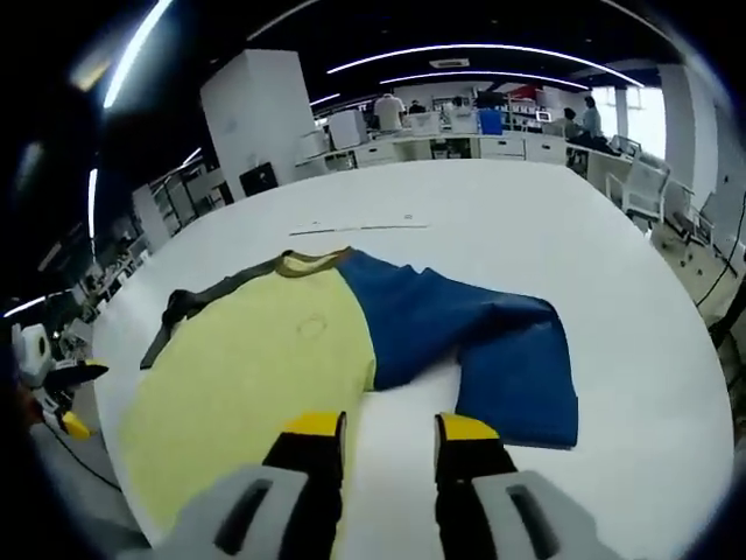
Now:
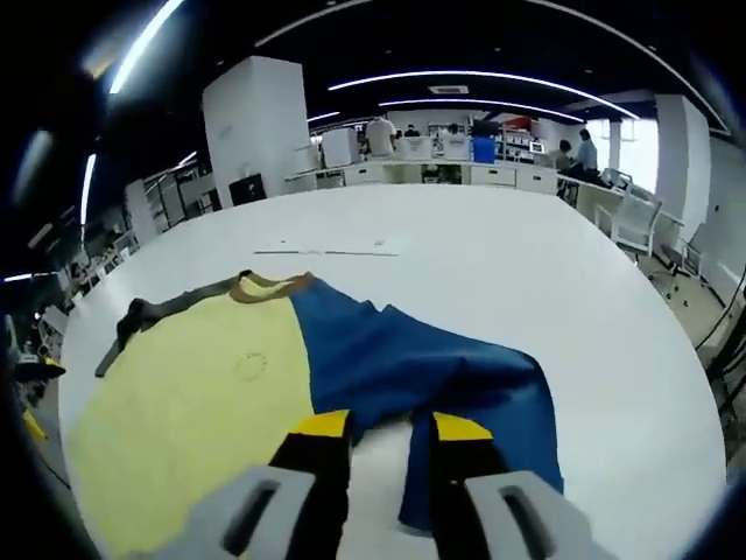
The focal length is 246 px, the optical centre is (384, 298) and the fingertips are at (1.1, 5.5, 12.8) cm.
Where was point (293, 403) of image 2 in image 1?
[356, 352]
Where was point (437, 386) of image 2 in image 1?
[474, 328]
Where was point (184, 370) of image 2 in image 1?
[245, 342]
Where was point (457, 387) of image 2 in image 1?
[490, 328]
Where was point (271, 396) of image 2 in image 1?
[335, 350]
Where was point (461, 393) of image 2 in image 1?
[493, 332]
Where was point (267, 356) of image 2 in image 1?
[325, 319]
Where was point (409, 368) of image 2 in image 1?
[449, 315]
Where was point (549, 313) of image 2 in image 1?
[562, 269]
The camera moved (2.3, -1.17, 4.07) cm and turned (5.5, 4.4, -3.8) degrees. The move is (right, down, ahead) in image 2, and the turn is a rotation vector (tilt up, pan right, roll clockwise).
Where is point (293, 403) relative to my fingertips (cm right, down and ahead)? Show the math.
Same point in image 1: (356, 352)
Lens distortion: too large to triangulate
Estimated depth: about 14.7 cm
Right of the camera: about -6.2 cm
Down from the camera: about 7.1 cm
From the fingertips = (right, down, depth) - fingertips = (-6.2, 7.1, 14.7) - (1.1, 5.5, 12.8) = (-7.3, 1.6, 1.9) cm
Is that point where the fingertips would close? no
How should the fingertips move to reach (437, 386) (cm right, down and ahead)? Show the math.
Same point in image 1: (474, 328)
Lens distortion: too large to triangulate
Estimated depth: about 14.8 cm
Right of the camera: about 3.4 cm
Down from the camera: about 5.7 cm
From the fingertips = (right, down, depth) - fingertips = (3.4, 5.7, 14.8) - (1.1, 5.5, 12.8) = (2.3, 0.2, 2.0) cm
Is that point where the fingertips would close? no
